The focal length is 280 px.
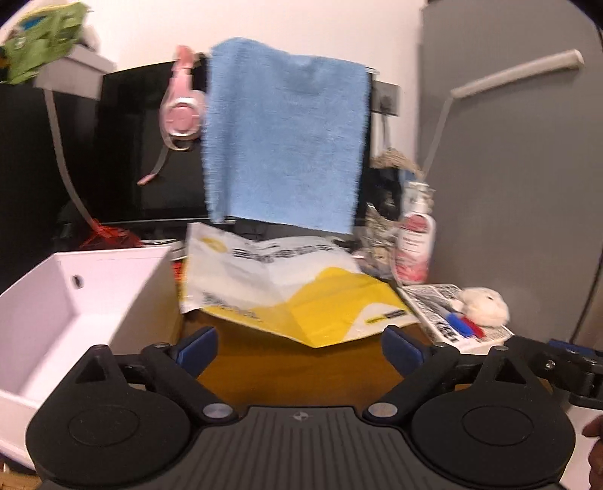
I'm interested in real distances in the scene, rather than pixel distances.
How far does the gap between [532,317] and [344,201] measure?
0.420 metres

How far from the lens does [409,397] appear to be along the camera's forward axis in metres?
0.066

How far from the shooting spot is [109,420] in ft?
0.153

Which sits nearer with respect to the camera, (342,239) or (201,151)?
(201,151)

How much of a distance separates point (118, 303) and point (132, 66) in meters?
0.605

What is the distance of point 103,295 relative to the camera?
34.7cm

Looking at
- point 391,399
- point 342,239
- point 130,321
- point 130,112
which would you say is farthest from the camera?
point 342,239

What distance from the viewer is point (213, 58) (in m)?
0.393

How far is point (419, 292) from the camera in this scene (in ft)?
1.434

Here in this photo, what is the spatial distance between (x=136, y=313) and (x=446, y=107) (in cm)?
62.9

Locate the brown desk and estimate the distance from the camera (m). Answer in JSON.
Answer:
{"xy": [302, 369], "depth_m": 0.308}

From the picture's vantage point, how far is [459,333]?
0.325 m

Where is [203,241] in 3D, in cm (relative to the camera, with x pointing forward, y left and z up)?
(44.9, 16.4, 3.7)

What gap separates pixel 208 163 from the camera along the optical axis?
1.448 ft

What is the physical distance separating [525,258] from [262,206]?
0.479m

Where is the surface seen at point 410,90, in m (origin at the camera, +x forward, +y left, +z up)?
(0.609, -0.292, 0.465)

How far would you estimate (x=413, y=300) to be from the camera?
41.8 centimetres

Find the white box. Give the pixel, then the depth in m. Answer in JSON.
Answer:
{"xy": [75, 302], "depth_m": 0.341}

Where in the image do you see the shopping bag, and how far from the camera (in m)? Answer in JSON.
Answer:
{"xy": [286, 290], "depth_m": 0.421}

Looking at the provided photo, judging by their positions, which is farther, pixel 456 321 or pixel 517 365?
pixel 456 321
